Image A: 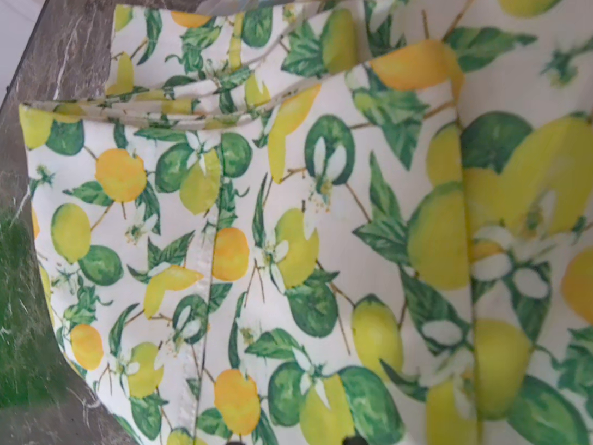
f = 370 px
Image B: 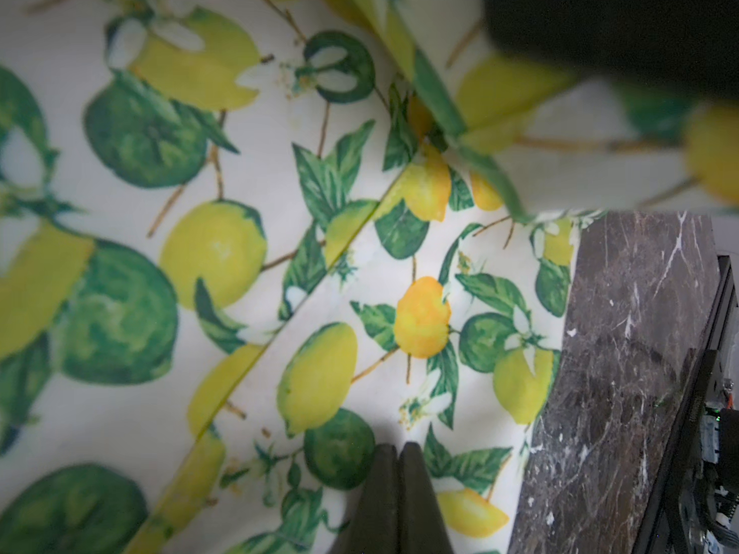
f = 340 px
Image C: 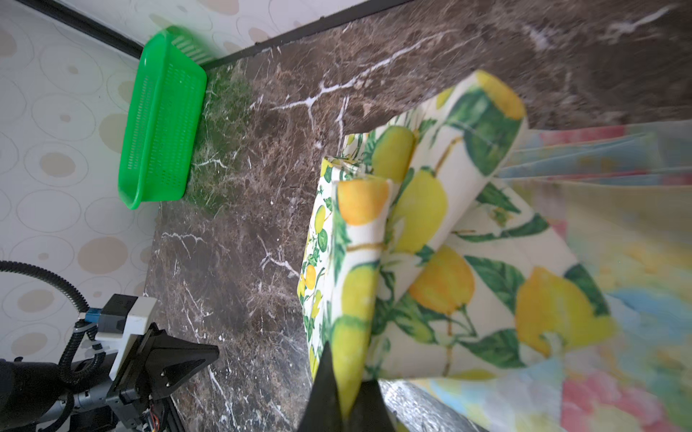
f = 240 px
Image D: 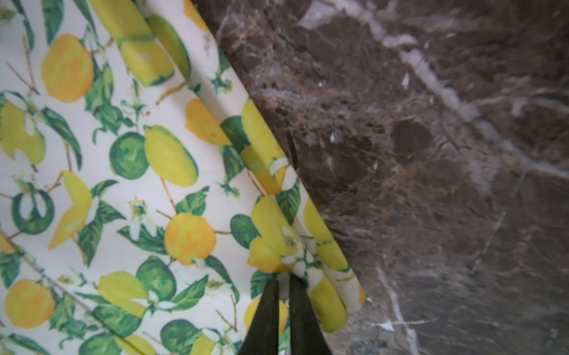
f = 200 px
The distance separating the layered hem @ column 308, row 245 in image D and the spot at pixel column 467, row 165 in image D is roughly 74 mm.
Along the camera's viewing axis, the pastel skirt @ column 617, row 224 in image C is 133 mm out.
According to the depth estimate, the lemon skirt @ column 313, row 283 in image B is 83 mm from the camera.
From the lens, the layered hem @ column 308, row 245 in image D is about 88 mm away.
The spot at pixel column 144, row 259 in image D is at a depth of 95 mm.
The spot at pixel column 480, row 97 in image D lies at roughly 76 mm from the camera.
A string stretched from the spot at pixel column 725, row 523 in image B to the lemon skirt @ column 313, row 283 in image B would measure 419 mm.
